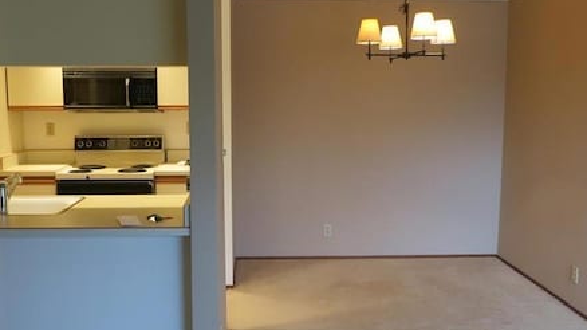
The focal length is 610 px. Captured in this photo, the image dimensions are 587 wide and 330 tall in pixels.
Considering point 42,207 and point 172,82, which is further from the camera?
point 172,82

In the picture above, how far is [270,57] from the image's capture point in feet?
17.4

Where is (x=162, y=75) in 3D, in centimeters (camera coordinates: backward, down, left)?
(-504, -74, 109)

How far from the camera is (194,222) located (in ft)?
8.94

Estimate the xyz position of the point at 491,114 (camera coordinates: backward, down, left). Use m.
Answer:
(-5.54, -0.45, -1.78)

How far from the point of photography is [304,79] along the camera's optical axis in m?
5.37

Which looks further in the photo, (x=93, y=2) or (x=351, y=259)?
(x=351, y=259)

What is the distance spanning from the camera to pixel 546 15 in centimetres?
470

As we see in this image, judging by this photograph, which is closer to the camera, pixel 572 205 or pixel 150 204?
pixel 150 204

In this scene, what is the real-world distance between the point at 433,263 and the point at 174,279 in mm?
3155

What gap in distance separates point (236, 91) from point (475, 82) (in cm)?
213

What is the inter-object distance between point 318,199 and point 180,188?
1301mm

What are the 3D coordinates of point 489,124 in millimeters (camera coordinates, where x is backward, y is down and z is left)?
(-5543, -369, -1774)

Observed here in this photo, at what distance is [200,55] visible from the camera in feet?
8.57

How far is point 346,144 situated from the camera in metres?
5.48

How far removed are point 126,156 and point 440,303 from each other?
2973 mm

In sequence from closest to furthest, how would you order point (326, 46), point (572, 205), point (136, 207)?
point (136, 207) < point (572, 205) < point (326, 46)

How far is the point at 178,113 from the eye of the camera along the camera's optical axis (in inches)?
215

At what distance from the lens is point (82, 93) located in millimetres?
4967

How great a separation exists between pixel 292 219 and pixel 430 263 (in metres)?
1.31

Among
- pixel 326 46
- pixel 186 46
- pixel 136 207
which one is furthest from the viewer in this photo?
pixel 326 46

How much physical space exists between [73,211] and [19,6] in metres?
1.06

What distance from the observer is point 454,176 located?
18.3 ft
